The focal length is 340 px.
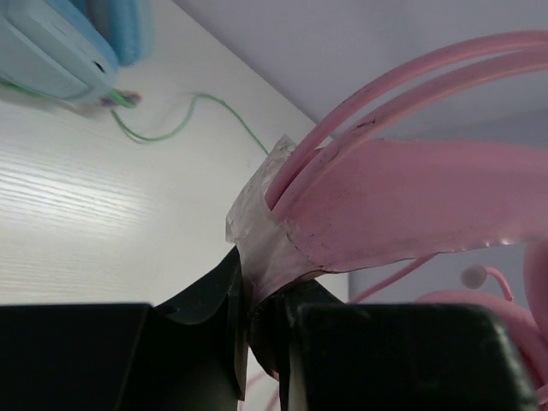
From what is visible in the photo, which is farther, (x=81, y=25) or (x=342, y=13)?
(x=342, y=13)

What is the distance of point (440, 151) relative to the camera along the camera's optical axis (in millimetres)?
103

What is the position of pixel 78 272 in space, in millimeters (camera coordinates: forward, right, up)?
(340, -203, -64)

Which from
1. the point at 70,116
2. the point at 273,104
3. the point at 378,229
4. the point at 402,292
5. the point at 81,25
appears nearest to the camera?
the point at 378,229

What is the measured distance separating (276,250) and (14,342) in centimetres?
6.5

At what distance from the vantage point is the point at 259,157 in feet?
2.066

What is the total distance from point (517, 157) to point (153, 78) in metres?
0.442

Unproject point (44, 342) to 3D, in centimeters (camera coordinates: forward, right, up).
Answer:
(3.4, -2.4, -1.4)

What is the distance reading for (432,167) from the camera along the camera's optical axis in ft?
0.326

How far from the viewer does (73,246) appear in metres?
0.338

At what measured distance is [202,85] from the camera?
1.697 ft

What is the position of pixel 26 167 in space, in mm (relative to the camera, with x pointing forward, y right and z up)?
(309, -234, 40)

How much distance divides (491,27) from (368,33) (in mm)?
184

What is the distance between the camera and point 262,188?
0.105 meters

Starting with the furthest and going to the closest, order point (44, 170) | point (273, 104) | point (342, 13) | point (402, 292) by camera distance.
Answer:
point (402, 292), point (273, 104), point (342, 13), point (44, 170)

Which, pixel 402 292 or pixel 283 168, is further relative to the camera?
pixel 402 292

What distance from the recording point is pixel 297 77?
2.176 feet

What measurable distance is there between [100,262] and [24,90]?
0.598ft

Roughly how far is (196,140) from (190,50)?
5.44 inches

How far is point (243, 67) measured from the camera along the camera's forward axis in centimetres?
61.1

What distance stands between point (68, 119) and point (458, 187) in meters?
0.377

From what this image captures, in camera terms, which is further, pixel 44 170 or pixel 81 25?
pixel 44 170

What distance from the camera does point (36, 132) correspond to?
12.57 inches
